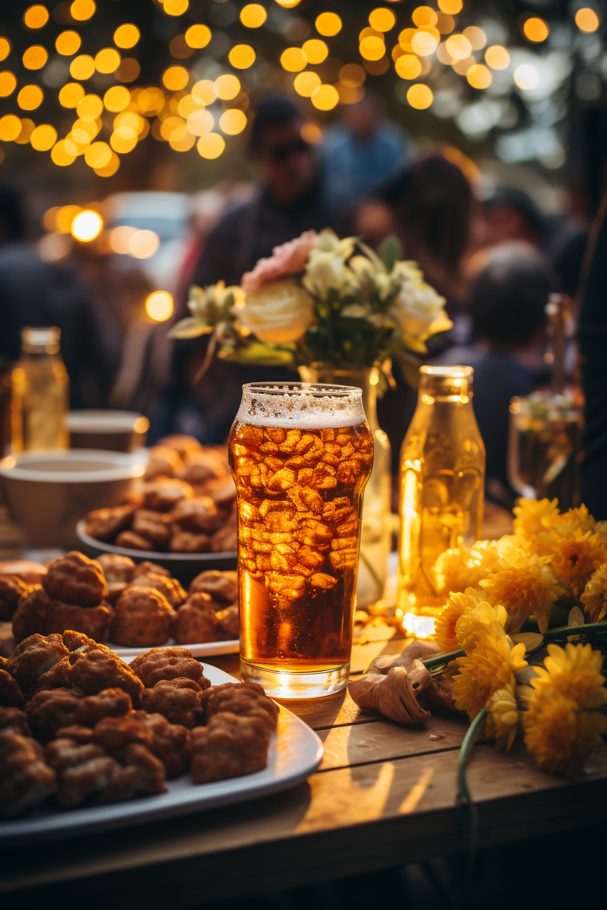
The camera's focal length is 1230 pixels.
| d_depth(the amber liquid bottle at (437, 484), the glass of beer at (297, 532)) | 0.125 m |
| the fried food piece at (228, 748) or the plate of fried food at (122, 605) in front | the fried food piece |
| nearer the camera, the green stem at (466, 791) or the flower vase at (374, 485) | the green stem |
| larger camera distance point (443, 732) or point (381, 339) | point (381, 339) |
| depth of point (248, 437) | 0.642 m |
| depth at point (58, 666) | 0.586 m |
